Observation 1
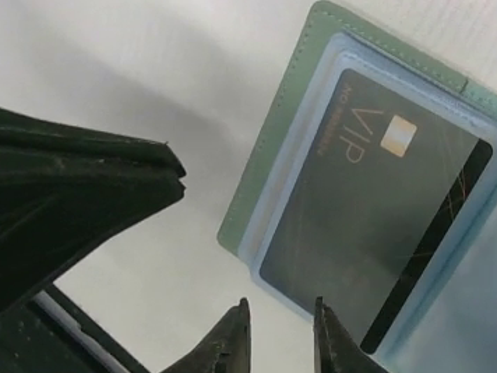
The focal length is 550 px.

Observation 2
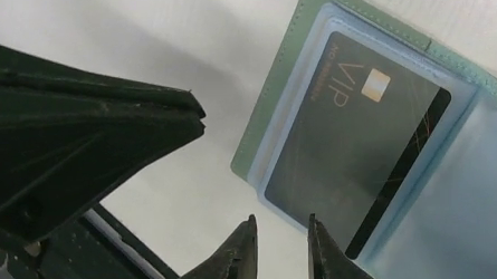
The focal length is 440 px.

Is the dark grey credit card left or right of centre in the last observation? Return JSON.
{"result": "right"}

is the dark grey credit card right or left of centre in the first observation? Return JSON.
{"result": "right"}

